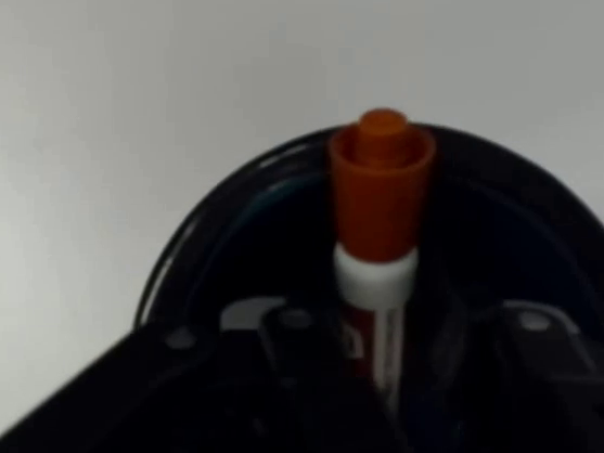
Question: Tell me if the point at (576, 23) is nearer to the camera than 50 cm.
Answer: Yes.

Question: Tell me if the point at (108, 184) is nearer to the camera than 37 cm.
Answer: Yes.

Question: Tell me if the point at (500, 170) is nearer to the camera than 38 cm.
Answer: Yes.

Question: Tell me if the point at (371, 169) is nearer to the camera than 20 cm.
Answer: Yes.

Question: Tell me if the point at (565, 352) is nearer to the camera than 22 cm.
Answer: Yes.

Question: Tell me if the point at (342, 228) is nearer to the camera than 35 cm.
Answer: Yes.

